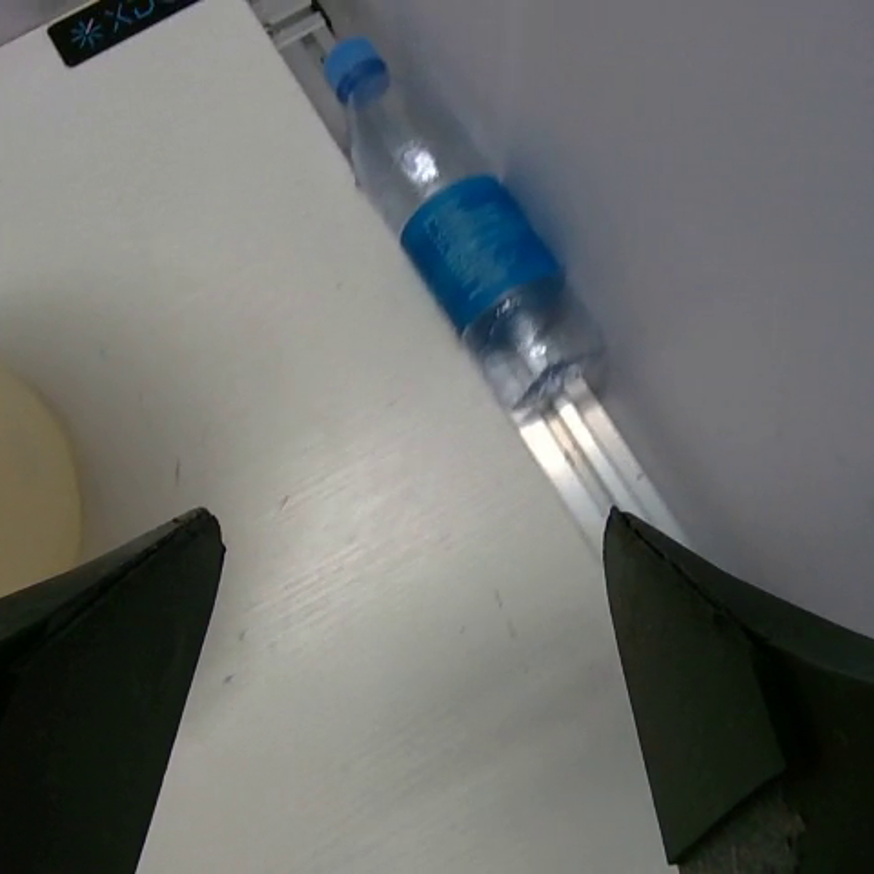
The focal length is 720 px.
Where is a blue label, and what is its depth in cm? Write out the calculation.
Location: (470, 241)
Edge pixels: (426, 279), (524, 217)
Span in the image = sqrt((524 - 426)**2 + (279 - 217)**2) = 116 px
True span ~ 5.7 cm
Distance from the camera = focal length * true span / span in the image = 720 * 5.7 / 116 = 35.4 cm
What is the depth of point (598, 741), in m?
0.35
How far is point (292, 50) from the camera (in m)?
0.44
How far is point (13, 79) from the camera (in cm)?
42.4
